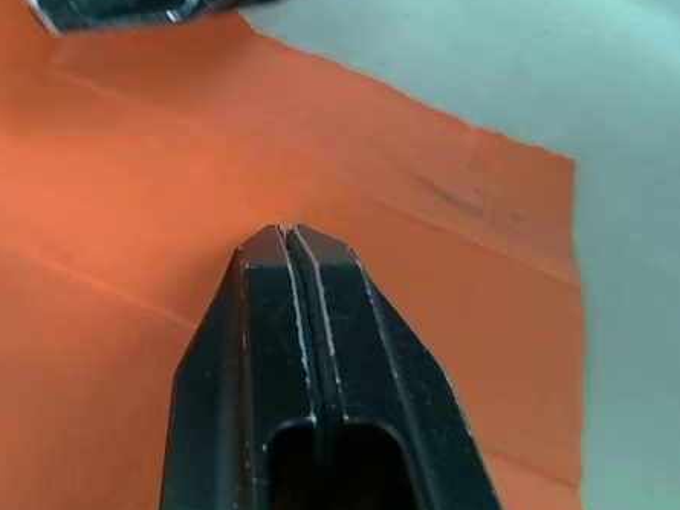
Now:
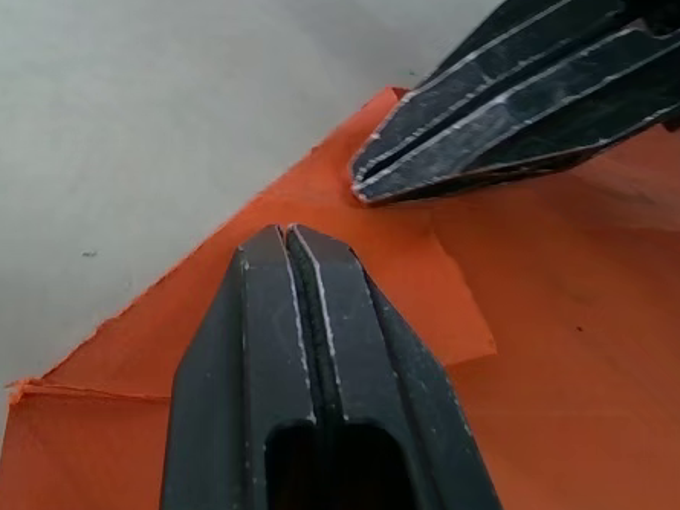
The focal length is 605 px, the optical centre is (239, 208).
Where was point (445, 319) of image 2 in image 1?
hidden
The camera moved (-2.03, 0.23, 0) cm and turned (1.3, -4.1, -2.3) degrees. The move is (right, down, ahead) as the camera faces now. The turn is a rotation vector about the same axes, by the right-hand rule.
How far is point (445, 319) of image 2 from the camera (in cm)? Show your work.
Same point in image 1: hidden, so can't triangulate
Depth by eye ≈ 10.7 cm
